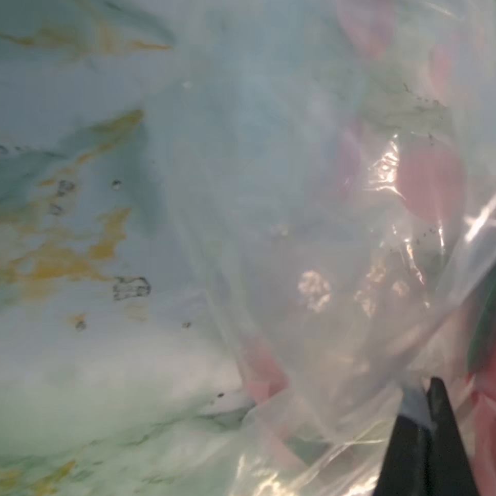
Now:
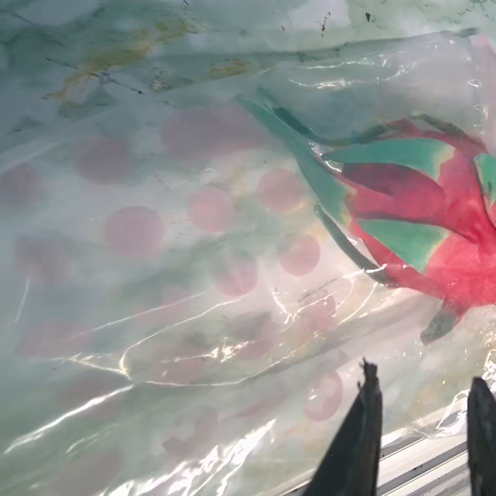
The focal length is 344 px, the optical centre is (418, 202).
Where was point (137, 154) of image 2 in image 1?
[418, 97]
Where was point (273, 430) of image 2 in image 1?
out of view
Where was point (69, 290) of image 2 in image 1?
[276, 281]
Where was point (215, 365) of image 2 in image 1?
hidden
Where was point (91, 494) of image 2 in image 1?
out of view
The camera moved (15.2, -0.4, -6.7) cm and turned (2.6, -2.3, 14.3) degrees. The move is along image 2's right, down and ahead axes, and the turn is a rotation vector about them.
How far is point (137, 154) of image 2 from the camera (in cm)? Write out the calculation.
In image 1: (418, 97)
Lens distortion: small, but non-square pixels can throw off triangulation
Depth ~ 18.8 cm
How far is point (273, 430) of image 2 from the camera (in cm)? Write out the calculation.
In image 1: out of view, so can't triangulate
Depth ~ 23.4 cm
